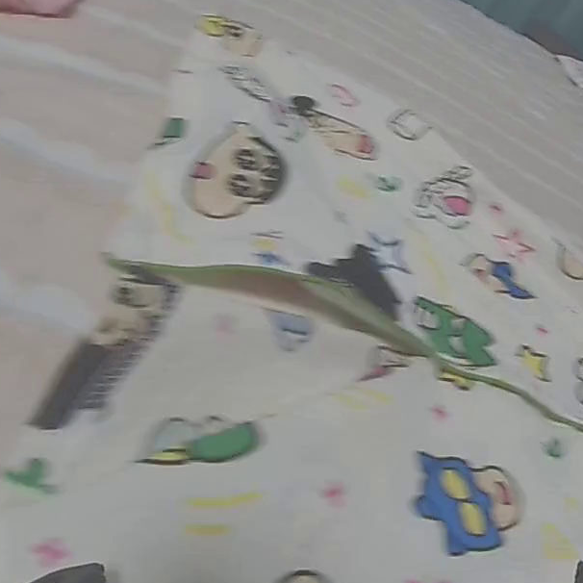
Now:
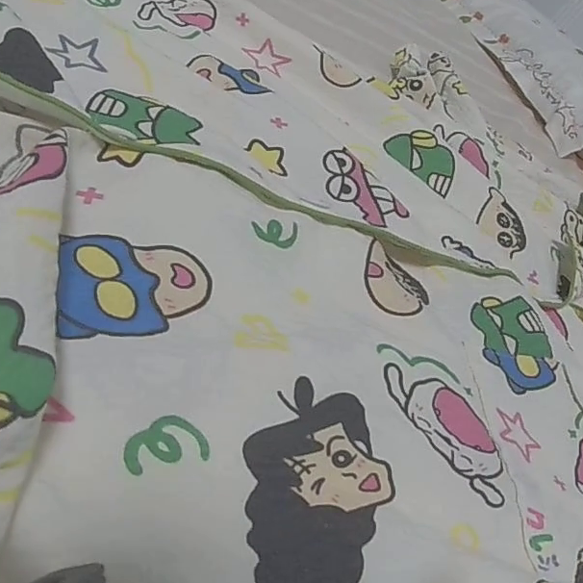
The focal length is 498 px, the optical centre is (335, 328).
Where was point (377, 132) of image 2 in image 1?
out of view
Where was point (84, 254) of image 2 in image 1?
[446, 478]
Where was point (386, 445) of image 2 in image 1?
out of view
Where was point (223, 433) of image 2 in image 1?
out of view
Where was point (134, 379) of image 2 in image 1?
out of view
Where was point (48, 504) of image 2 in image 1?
out of view
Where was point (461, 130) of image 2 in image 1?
out of view
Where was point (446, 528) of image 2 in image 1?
out of view
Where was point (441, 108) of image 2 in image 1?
out of view
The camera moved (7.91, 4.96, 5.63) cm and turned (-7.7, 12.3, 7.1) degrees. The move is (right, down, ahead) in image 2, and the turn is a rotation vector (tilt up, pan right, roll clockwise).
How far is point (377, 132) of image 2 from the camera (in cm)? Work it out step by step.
Match in image 1: out of view, so can't triangulate
Depth ≈ 28.5 cm
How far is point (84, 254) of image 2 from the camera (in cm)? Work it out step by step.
Match in image 1: (446, 478)
Lens distortion: too large to triangulate
Depth ≈ 13.1 cm
